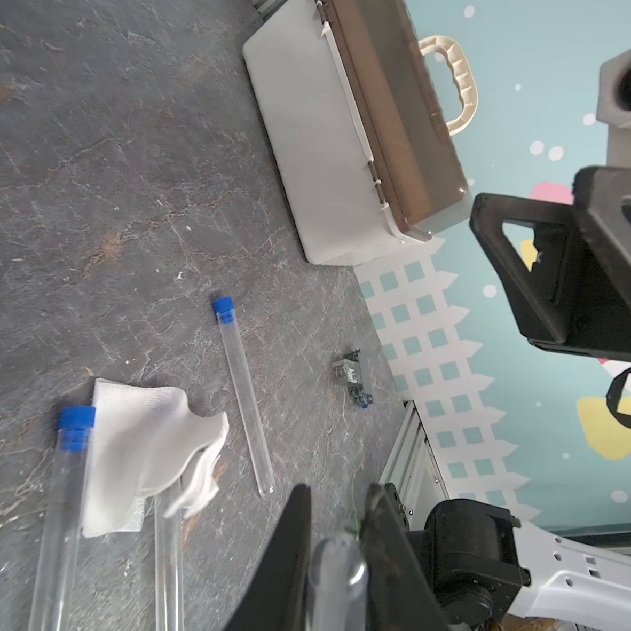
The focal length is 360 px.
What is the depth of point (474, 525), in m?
0.344
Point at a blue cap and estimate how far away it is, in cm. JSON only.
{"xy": [223, 305], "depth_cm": 30.9}
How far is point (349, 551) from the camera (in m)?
0.073
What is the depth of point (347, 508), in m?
0.392
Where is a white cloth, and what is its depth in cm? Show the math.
Position in the image: (152, 442)
Edges: (88, 457), (213, 468)
Span in pixels = sqrt((213 - 88)^2 + (468 - 457)^2) = 125 px
Real span: about 7.9 cm
Depth = focal length * real span / span in pixels = 360 * 7.9 / 125 = 22.8 cm
